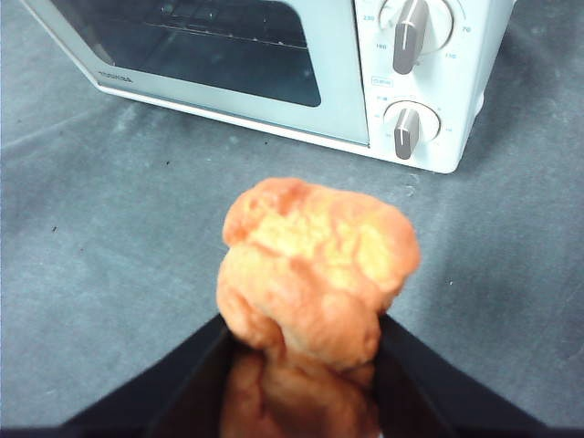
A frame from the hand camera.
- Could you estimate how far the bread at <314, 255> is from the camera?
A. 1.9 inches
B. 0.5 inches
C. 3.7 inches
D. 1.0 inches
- C.
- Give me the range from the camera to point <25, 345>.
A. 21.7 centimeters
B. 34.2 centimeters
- B.
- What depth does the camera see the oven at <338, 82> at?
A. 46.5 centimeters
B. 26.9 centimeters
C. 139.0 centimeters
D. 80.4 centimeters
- B.
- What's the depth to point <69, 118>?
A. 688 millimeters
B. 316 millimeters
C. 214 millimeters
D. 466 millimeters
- D.
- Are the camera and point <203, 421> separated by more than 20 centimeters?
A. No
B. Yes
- A.
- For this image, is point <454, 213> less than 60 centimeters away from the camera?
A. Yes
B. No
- A.
